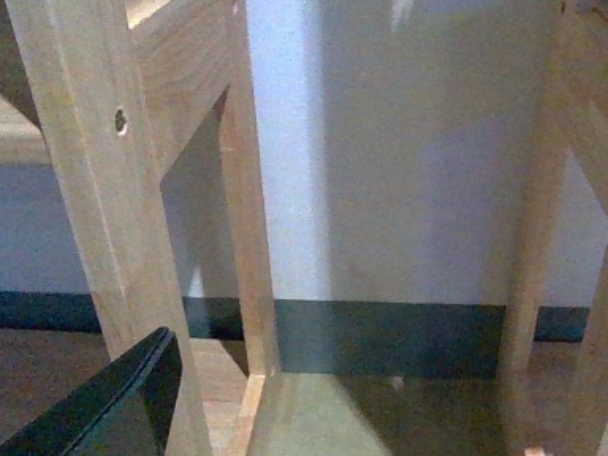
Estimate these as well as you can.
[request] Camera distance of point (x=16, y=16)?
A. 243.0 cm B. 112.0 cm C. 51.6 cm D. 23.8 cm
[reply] D
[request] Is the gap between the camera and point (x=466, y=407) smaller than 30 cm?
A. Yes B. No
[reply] B
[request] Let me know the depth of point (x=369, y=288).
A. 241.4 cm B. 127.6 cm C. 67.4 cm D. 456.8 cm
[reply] C
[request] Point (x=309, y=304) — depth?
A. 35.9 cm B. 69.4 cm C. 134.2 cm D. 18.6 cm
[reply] B
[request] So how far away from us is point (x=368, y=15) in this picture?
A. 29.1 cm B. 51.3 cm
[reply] B
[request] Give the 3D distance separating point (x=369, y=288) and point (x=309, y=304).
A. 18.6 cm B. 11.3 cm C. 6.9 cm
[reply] C
